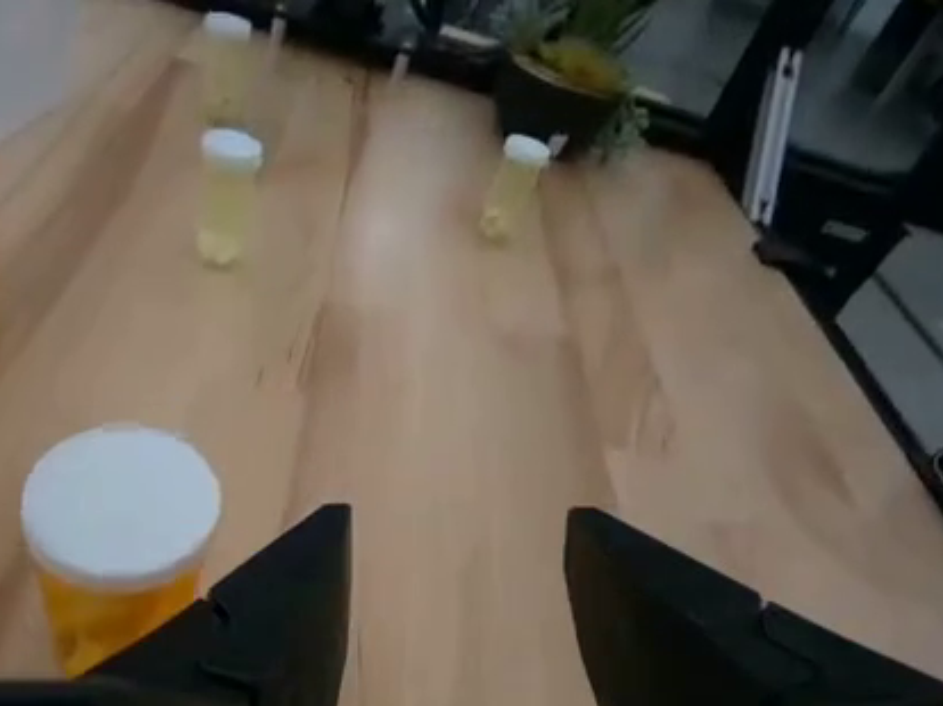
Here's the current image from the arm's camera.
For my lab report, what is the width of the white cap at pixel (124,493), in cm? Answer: 4.3
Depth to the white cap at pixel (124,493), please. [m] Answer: 0.172
